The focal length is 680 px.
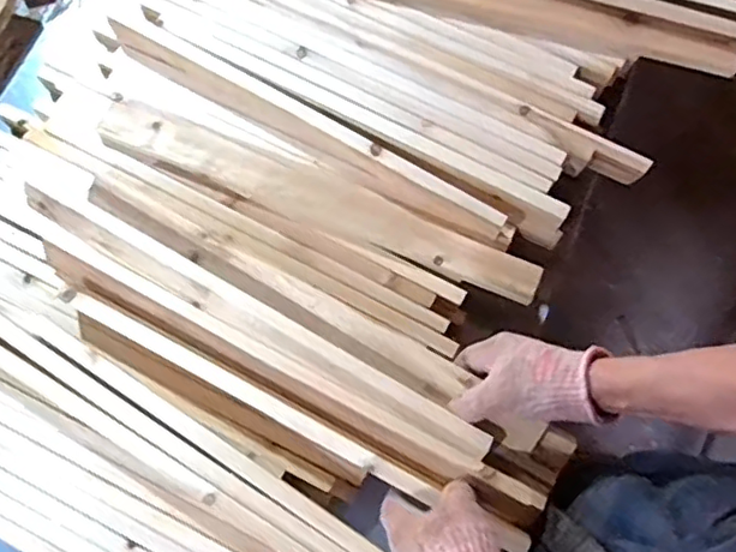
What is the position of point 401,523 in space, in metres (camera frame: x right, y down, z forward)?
(0.028, 0.203, 0.558)

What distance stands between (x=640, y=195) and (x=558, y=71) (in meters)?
0.901

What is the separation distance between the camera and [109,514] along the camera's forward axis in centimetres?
63.0

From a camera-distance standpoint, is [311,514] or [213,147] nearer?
[311,514]

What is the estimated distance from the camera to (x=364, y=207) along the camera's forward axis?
0.702 meters

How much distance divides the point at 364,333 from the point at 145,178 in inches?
11.73

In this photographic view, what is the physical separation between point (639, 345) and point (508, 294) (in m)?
0.861

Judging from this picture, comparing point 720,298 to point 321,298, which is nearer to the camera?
point 321,298

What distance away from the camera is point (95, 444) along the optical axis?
25.34 inches

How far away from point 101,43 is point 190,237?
30.1 cm

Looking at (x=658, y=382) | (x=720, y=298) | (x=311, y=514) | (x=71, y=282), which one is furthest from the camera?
(x=720, y=298)

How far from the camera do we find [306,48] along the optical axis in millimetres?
738

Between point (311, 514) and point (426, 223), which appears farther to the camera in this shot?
point (426, 223)

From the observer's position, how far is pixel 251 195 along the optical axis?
716 mm

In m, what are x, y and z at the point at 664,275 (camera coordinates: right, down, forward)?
(0.646, -0.001, 1.482)

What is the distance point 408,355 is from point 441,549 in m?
0.180

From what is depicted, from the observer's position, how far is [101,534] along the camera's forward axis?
625 millimetres

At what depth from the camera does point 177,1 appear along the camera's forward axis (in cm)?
75.1

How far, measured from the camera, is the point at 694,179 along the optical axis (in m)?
1.587

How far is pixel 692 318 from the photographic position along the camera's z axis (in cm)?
145.1

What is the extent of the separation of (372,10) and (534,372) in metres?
0.435

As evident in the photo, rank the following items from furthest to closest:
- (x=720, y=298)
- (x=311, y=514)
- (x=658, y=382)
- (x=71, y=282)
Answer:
(x=720, y=298) → (x=71, y=282) → (x=311, y=514) → (x=658, y=382)

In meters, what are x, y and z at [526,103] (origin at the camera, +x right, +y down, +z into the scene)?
(0.167, -0.182, 0.718)
